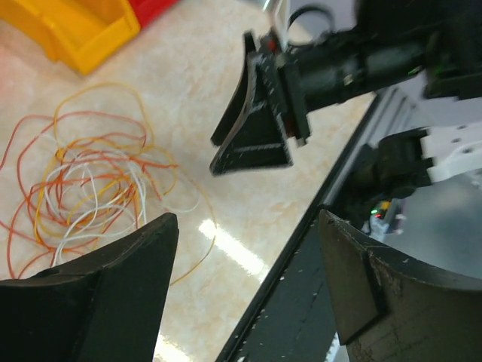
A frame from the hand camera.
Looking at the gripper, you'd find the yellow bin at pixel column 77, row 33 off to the left in this shot.
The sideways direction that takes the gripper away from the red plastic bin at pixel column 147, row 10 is right.
